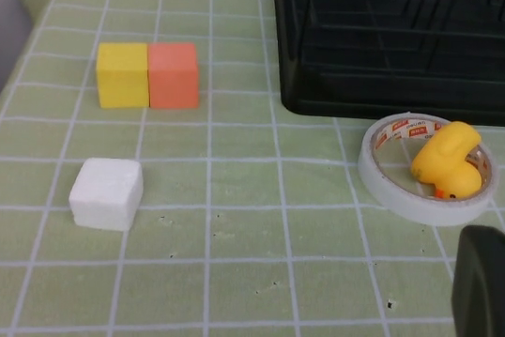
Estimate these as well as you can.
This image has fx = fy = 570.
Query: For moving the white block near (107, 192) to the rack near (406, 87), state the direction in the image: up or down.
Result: Up
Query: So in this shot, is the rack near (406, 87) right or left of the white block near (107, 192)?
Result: Right
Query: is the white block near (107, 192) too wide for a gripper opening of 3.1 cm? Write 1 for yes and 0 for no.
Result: 1
